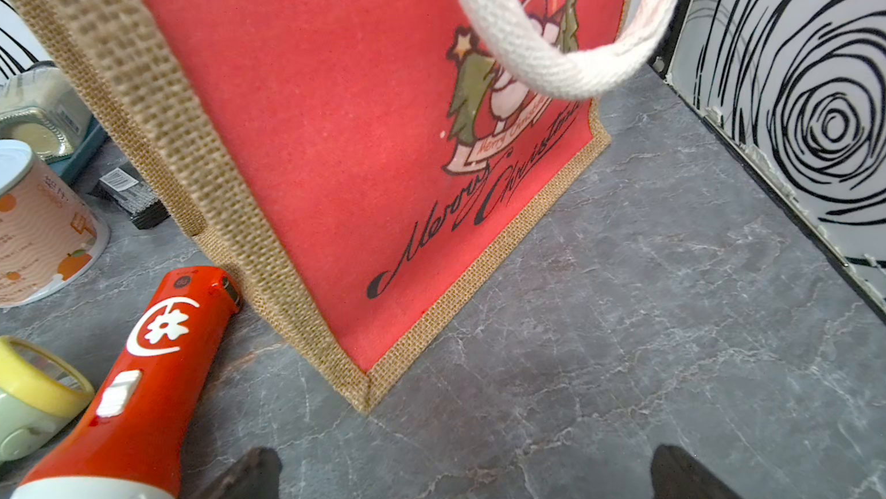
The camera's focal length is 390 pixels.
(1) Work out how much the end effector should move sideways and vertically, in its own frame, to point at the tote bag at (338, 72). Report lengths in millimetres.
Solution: left: 36 millimetres and up: 81 millimetres
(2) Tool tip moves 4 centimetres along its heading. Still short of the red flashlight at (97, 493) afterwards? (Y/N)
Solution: N
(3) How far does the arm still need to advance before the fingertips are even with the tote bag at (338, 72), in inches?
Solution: 2.0 inches
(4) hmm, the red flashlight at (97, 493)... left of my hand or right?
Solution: left
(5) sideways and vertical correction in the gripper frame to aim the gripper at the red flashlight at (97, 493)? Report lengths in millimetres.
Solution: left: 125 millimetres and down: 39 millimetres
